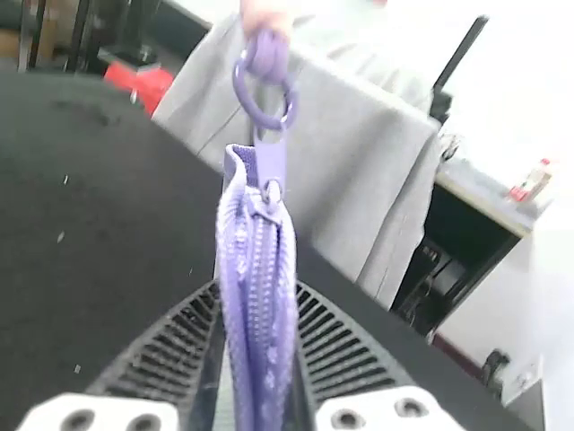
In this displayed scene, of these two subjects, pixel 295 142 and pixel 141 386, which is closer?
pixel 141 386

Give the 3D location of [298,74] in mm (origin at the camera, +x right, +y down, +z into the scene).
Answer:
(8, -259, 743)

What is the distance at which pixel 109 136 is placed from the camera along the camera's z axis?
598 mm

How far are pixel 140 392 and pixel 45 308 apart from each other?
318mm

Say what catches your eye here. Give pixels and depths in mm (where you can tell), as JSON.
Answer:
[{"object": "grey cloth", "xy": [341, 153], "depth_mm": 723}, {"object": "pull ring", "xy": [265, 76]}]

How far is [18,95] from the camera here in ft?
1.870

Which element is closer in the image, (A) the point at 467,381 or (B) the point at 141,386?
(B) the point at 141,386

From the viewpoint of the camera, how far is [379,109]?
69.1cm

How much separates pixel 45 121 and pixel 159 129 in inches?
6.87

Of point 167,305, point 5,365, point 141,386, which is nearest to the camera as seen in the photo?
point 141,386

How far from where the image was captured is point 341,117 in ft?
2.349

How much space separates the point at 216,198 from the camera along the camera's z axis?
23.37 inches

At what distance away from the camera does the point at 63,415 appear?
71 millimetres

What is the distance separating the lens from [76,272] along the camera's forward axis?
384 mm

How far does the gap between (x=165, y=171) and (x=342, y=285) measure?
0.304 meters

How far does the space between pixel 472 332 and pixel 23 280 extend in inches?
68.14

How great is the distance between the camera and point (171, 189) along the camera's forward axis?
561mm

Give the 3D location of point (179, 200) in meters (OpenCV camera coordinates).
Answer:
(-0.155, -0.021, 0.548)
